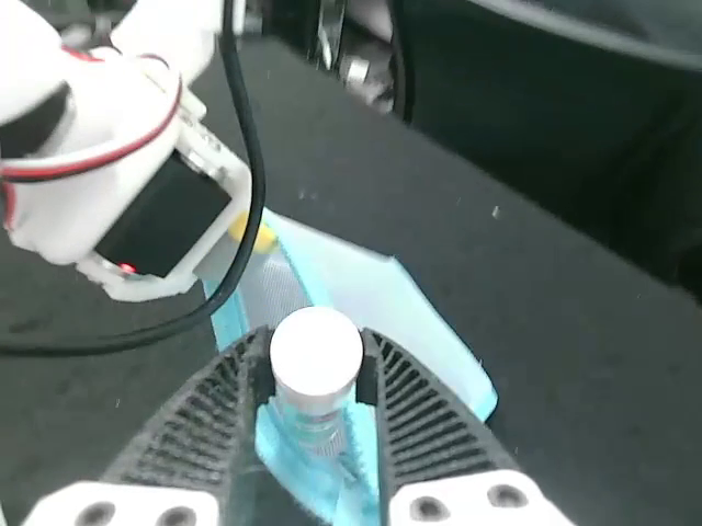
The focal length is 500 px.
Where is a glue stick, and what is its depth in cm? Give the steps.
Location: (315, 344)
Opposite edges: (273, 371), (352, 387)
Apparent size = sqrt((352 - 273)^2 + (387 - 371)^2) = 81 px
True size ≈ 1.8 cm
Distance = focal length * true size / apparent size = 500 * 1.8 / 81 = 11.1 cm
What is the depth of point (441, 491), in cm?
7.5
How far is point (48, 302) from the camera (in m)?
0.31
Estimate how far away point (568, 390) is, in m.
0.33
